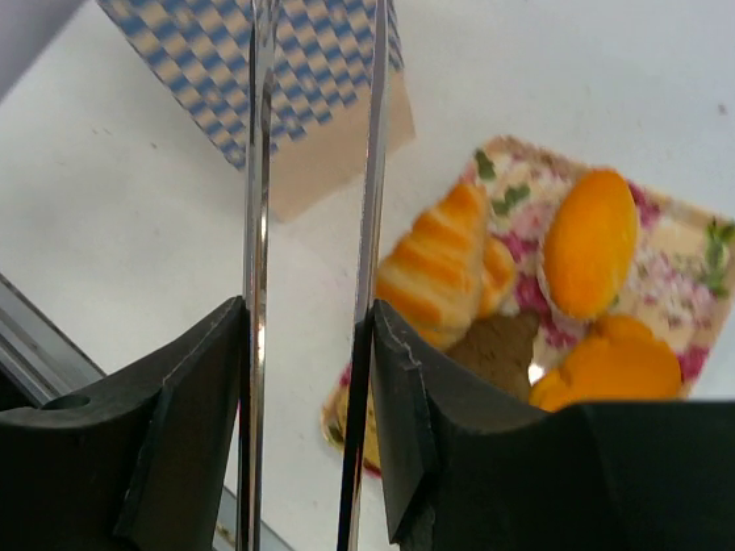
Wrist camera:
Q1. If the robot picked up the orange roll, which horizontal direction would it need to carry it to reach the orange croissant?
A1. left

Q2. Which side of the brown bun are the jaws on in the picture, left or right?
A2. left

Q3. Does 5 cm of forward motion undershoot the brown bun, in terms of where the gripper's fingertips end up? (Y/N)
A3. Y.

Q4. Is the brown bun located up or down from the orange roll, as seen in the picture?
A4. down

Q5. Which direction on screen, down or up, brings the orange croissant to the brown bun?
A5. down

